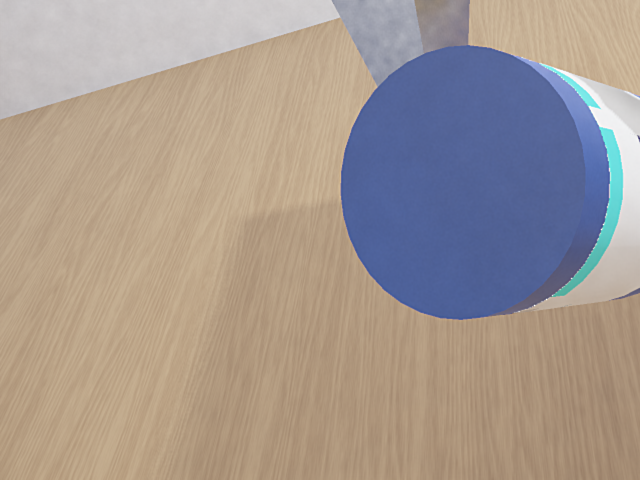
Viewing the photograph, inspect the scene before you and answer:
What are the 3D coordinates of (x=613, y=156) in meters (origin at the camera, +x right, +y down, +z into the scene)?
(0.068, -0.019, 0.251)

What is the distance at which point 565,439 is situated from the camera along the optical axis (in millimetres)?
1707

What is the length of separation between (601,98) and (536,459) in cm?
149.6

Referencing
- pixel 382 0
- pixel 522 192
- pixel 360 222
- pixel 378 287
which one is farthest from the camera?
pixel 378 287

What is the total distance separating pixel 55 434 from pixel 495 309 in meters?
1.959

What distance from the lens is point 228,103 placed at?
3.239 metres

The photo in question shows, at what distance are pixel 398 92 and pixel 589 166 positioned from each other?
5.1 centimetres

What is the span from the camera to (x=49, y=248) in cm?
276.7

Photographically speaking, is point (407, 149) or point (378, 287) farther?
point (378, 287)

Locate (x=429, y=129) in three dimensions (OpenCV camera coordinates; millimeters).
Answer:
(26, -26, 257)

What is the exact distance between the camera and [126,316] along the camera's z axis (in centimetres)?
238.5

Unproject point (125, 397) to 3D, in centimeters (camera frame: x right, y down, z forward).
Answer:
(-38.1, 30.9, 213.2)

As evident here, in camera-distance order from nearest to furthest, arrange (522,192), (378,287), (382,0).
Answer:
1. (522,192)
2. (382,0)
3. (378,287)

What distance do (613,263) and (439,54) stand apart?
0.221 ft

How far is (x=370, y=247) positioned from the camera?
0.875ft

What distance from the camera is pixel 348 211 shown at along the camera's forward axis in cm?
27.1

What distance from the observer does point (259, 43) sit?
11.799 feet

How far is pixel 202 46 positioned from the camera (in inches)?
141.93

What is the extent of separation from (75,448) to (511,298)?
190.1 centimetres

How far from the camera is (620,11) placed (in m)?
3.005

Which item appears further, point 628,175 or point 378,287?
point 378,287

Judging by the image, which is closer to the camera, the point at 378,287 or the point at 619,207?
the point at 619,207

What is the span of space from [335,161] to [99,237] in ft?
2.049
